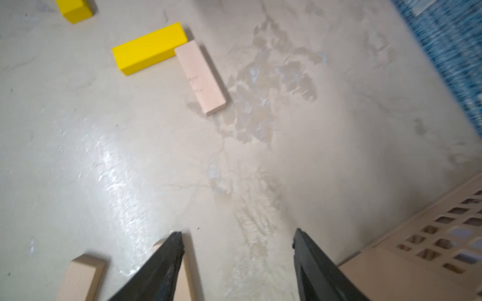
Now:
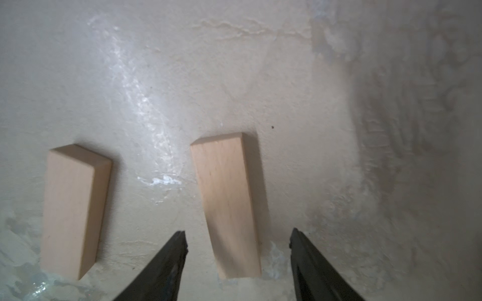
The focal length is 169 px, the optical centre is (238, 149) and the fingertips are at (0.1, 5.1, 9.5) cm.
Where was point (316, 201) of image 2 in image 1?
[228, 269]
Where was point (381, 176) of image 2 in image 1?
[259, 247]
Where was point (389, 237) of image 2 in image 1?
[275, 287]
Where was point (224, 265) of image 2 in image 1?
out of view
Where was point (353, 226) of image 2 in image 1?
[253, 282]
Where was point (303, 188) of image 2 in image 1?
[219, 262]
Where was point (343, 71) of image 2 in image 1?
[227, 197]
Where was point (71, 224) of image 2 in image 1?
out of view
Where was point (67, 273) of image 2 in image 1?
out of view
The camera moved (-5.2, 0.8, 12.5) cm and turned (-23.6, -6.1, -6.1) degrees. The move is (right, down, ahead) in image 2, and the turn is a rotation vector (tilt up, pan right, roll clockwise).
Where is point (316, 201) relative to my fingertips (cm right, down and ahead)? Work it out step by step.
In image 1: (228, 269)
Lens distortion: small
Corrected for the turn = (228, 269) rotated by (23.6, 6.1, 6.1) degrees = (239, 184)
Disparity in x = 239 − 316 = -77 px
Pixels from centre = 239 − 238 = 1 px
Depth = (focal length × move right − pixels from centre × move ahead) / disparity = (169 × (-5.2) − 1 × 12.5) / (-77) = (-878.8 − 12.5) / (-77) = -891.3 / (-77) = 11.6 cm
Right of the camera ≈ 5.4 cm
Down from the camera ≈ 3.4 cm
From the fingertips = (right, down, depth) − fingertips = (5.4, 3.4, 11.6) − (0.1, 5.1, 9.5) = (5.3, -1.7, 2.1) cm
Is that point where the fingertips would close? no
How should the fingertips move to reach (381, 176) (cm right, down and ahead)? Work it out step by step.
In image 1: (259, 247)
Lens distortion: small
Corrected for the turn = (259, 247) rotated by (23.6, 6.1, 6.1) degrees = (268, 171)
Disparity in x = 268 − 381 = -113 px
Pixels from centre = 268 − 238 = 30 px
Depth = (focal length × move right − pixels from centre × move ahead) / disparity = (169 × (-5.2) − 30 × 12.5) / (-113) = (-878.8 − 375) / (-113) = -1253.8 / (-113) = 11.1 cm
Right of the camera = (x − centre x) × depth / focal length = (381 − 238) × 11.1 / 169 = 9.4 cm
Down from the camera = (y − centre y) × depth / focal length = (176 − 149) × 11.1 / 169 = 1.8 cm
From the fingertips = (right, down, depth) − fingertips = (9.4, 1.8, 11.1) − (0.1, 5.1, 9.5) = (9.3, -3.3, 1.6) cm
Is that point where the fingertips would close? no
